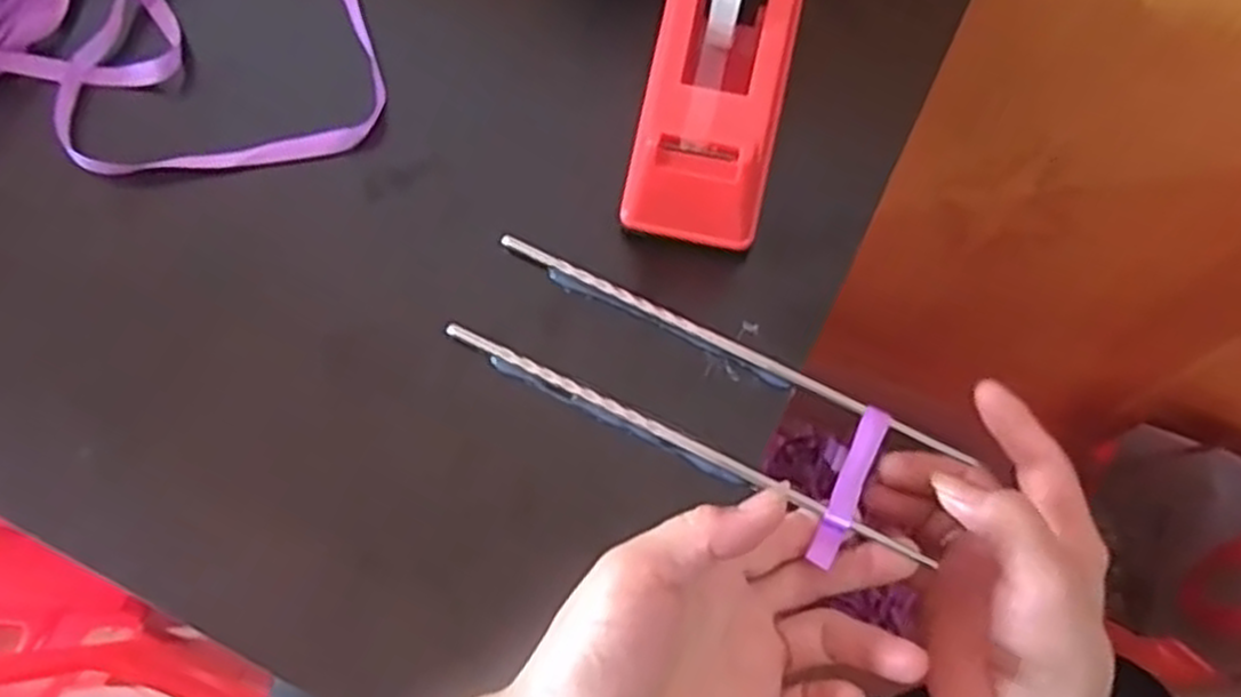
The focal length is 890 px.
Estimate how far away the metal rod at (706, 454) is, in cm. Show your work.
Endpoints: (446, 330), (930, 566)
Real size ≈ 22.6 cm
Size in pixels = sqrt((930 - 446)^2 + (566 - 330)^2) = 538 px
Distance = focal length * real size / size in pixels = 890 * 22.6 / 538 = 37.4 cm
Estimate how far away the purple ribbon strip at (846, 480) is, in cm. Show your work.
Endpoints: (882, 410), (818, 566)
Real size ≈ 6.9 cm
Size in pixels = sqrt((882 - 818)^2 + (566 - 410)^2) = 169 px
Distance = focal length * real size / size in pixels = 890 * 6.9 / 169 = 36.3 cm
